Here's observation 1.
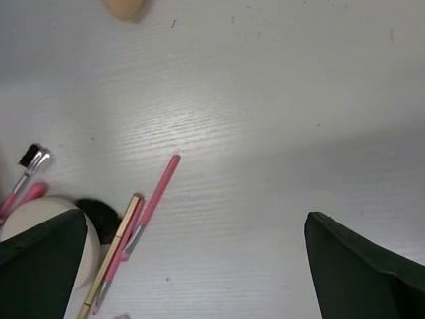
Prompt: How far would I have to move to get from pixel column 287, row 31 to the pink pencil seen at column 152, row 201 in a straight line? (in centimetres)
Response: 17.0 cm

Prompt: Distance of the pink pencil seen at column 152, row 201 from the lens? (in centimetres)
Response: 32.0 cm

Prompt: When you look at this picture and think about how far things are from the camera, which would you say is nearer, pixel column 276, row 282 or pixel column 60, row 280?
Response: Pixel column 60, row 280

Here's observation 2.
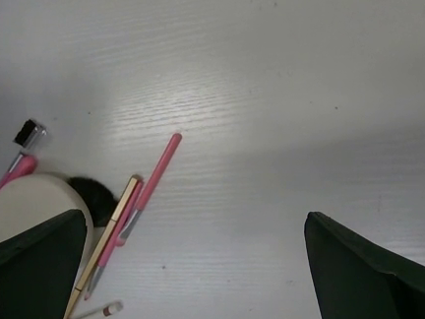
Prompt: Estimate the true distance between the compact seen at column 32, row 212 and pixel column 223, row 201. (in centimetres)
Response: 15.1 cm

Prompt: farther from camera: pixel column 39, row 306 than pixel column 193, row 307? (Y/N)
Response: N

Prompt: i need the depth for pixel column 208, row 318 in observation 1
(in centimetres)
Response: 32.6 cm

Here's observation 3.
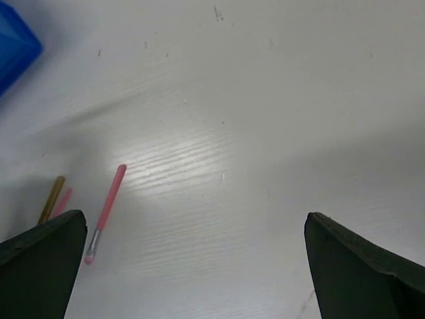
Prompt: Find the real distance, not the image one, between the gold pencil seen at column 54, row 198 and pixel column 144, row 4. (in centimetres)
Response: 20.5 cm

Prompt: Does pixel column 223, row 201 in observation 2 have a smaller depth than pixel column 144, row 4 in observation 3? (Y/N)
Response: Y

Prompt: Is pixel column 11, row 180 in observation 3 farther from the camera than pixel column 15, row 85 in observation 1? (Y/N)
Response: Y

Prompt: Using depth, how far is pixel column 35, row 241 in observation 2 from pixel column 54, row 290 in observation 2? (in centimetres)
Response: 2.2 cm

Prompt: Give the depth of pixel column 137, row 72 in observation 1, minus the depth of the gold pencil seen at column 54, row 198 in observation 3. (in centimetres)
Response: -6.7 cm

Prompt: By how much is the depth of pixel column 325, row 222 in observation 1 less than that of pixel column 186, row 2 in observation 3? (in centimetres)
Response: 22.1 cm

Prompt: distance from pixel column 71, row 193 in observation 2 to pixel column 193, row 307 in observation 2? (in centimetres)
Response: 13.3 cm

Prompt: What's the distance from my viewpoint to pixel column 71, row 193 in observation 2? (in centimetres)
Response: 29.7 cm

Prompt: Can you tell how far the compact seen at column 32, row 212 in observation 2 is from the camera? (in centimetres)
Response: 30.1 cm

